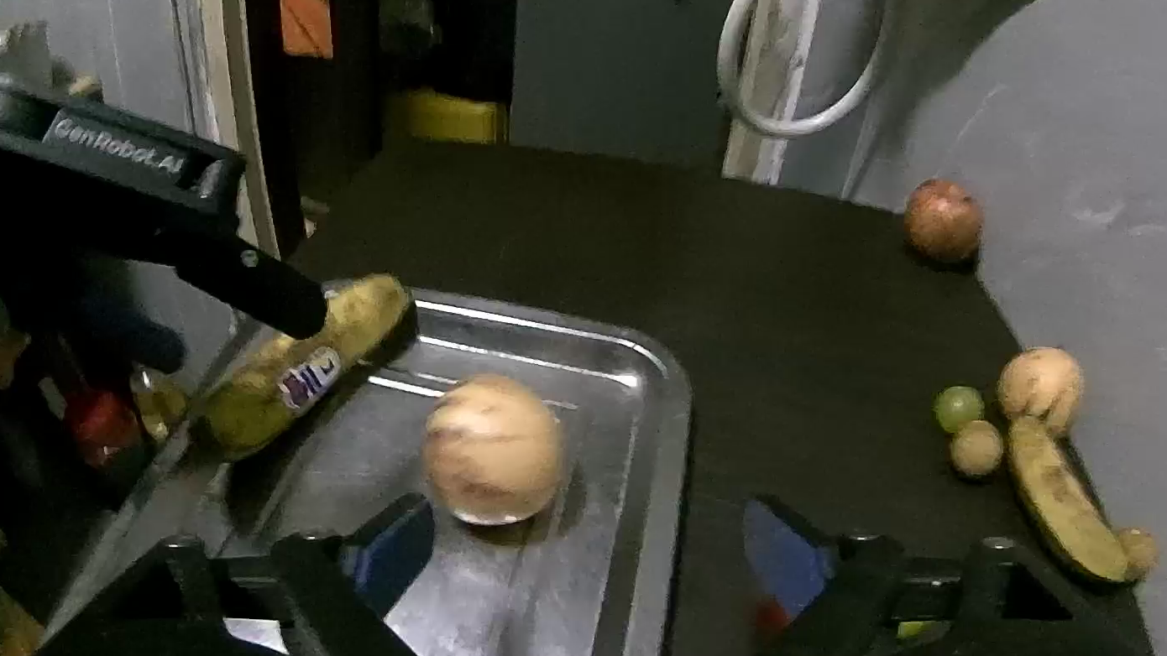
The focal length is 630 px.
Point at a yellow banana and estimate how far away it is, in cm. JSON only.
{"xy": [306, 362], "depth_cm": 24.6}
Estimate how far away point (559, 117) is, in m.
1.10
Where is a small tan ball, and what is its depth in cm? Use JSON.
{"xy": [977, 449], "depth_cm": 25.4}
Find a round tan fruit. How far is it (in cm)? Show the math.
Location: (494, 446)
Edge pixels: (493, 375), (493, 525)
Apparent size = 525 - 375 = 150 px
Actual size: about 5.2 cm
Depth = focal length * actual size / apparent size = 630 * 5.2 / 150 = 21.8 cm
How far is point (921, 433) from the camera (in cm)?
28.9
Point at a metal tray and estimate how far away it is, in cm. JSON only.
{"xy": [648, 413], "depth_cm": 27.3}
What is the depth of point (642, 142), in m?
1.12
